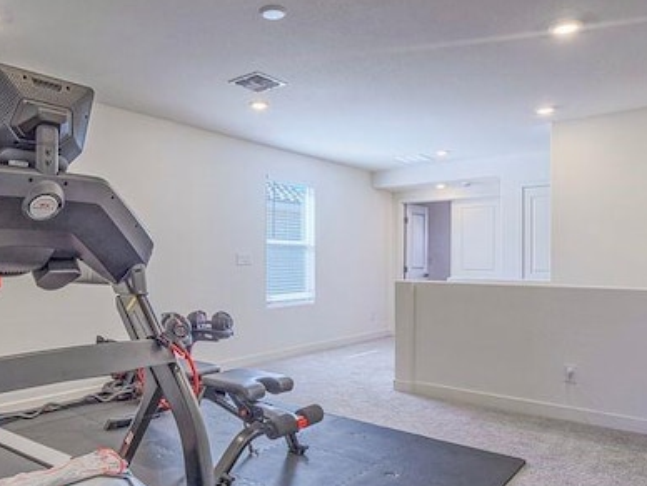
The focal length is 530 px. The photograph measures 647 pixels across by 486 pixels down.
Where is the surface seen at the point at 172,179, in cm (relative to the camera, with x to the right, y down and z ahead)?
(-142, -59, 489)

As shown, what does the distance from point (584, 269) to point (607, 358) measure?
1.42 meters

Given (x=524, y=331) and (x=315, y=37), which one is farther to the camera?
(x=524, y=331)

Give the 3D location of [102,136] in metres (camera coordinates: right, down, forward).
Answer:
(-1.84, -0.88, 4.32)

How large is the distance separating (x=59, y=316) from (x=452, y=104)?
11.8 ft

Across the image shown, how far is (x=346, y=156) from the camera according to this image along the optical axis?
6.50 metres

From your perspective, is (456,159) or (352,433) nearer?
(352,433)

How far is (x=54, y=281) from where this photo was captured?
1.57 meters

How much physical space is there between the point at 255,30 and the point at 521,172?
174 inches

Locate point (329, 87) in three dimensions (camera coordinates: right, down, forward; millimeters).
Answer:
(32, -1147, 4009)

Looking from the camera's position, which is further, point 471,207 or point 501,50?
point 471,207

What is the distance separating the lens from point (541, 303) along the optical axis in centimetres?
403

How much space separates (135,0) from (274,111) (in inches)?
79.8

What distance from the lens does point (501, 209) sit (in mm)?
6683

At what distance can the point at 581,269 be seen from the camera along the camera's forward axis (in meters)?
5.01

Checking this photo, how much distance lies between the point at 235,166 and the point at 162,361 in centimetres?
411

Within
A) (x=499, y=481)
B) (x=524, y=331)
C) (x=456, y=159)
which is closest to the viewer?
(x=499, y=481)

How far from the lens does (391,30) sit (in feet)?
10.1

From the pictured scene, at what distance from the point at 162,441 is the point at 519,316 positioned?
8.91ft

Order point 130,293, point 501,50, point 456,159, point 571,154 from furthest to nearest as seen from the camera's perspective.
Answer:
point 456,159, point 571,154, point 501,50, point 130,293

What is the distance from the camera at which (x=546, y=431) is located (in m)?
3.62

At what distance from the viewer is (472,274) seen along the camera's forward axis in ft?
23.2

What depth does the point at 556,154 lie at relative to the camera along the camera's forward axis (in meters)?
5.17
